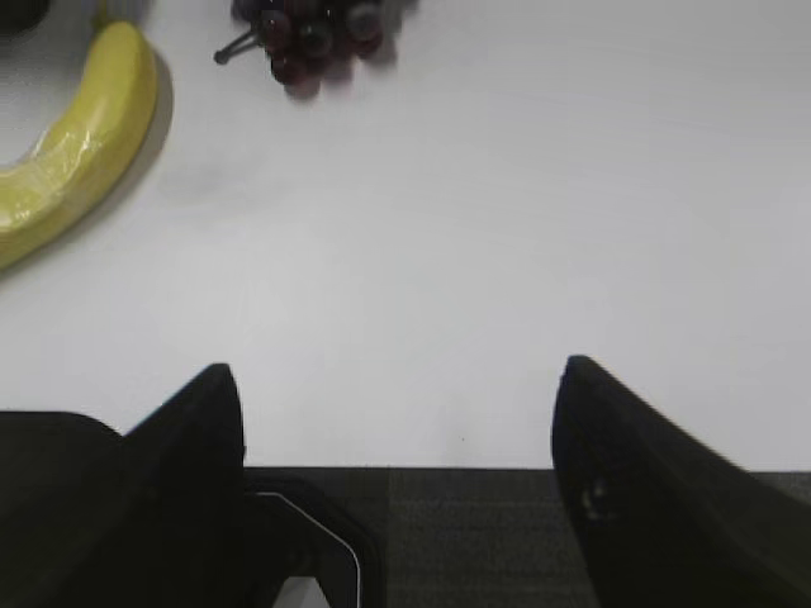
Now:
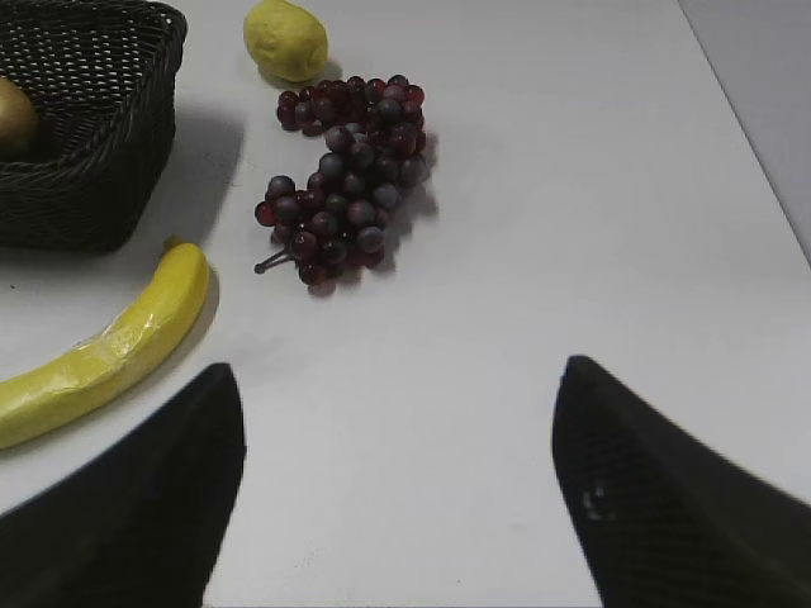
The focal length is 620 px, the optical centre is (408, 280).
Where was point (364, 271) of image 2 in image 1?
[356, 63]
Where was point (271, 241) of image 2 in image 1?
[233, 16]
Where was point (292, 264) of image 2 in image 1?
[261, 52]
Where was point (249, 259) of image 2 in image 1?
[205, 39]
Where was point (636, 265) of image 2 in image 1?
[705, 57]
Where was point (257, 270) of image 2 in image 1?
[218, 59]
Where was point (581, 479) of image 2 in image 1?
on the gripper
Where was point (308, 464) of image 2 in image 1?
[298, 311]
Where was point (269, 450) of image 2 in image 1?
[253, 295]
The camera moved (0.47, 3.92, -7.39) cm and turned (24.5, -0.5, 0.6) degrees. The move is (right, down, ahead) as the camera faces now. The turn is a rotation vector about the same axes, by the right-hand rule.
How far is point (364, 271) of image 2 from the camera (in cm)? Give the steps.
In image 1: (356, 63)
Lens distortion: small
With the camera's turn undone = (356, 63) rotated by (-24.5, 0.5, -0.6) degrees = (363, 337)
Disparity in y = 337 - 271 = 66 px
Pixels from centre = 337 - 280 = 57 px
Depth = (focal length · move down - pixels from centre · move ahead) / disparity = (620 · 3.92 - 57 · (-7.39)) / 66 = (2430.4 - (-421.23)) / 66 = 2851.63 / 66 = 43.2 cm
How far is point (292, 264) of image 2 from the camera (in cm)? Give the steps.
In image 1: (261, 52)
Lens distortion: small
With the camera's turn undone = (261, 52) rotated by (-24.5, 0.5, -0.6) degrees = (274, 328)
Disparity in y = 328 - 264 = 64 px
Pixels from centre = 328 - 280 = 48 px
Depth = (focal length · move down - pixels from centre · move ahead) / disparity = (620 · 3.92 - 48 · (-7.39)) / 64 = (2430.4 - (-354.72)) / 64 = 2785.12 / 64 = 43.5 cm
